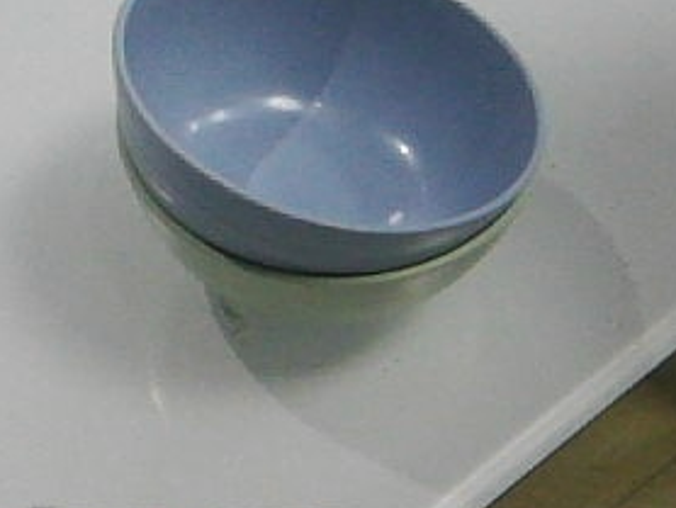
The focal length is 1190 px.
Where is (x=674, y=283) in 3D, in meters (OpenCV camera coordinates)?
(0.113, 0.011, 0.424)

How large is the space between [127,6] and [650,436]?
1.05 meters

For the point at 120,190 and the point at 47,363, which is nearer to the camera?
the point at 47,363

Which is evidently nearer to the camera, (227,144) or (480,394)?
(480,394)

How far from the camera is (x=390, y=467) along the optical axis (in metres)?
0.37

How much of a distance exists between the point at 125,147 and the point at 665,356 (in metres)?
0.19

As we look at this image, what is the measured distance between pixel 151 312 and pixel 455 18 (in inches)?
5.59

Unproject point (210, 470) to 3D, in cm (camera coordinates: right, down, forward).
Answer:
(-3.9, 6.7, 36.7)

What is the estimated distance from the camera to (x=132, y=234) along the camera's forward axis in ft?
1.38

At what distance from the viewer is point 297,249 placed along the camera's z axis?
12.97 inches

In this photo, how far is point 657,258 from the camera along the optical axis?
1.412 feet

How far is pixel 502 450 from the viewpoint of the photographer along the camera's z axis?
1.246 feet

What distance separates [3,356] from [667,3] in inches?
11.92

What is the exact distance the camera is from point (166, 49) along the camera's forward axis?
39.7 cm

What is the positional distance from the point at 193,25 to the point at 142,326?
0.10 metres

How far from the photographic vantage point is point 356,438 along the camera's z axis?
37.7 cm

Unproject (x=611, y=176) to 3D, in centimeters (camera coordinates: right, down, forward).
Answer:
(9.8, -2.8, 45.2)

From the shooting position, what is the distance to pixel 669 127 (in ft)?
1.54

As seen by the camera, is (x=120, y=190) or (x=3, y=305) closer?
(x=3, y=305)

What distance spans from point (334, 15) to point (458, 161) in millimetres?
68

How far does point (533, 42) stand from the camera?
49.3 centimetres
